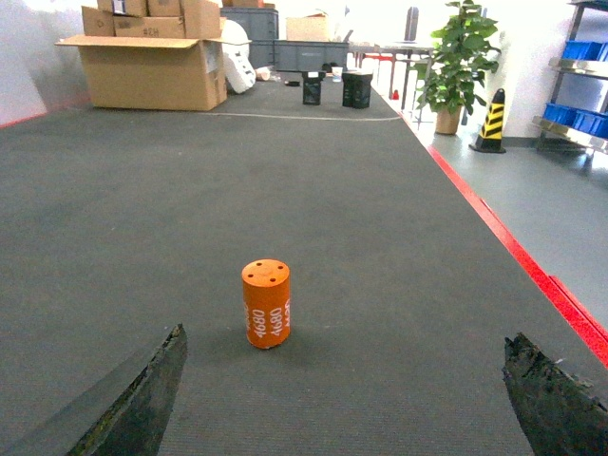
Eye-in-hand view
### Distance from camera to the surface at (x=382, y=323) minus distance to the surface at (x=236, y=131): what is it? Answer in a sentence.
I'd say -75.5 cm.

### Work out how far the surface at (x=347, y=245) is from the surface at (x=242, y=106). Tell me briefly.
Approximately 116.4 cm.

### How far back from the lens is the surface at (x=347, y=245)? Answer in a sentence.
Its depth is about 57.1 cm.

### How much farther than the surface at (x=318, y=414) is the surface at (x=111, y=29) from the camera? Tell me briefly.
Around 104.0 cm deeper.

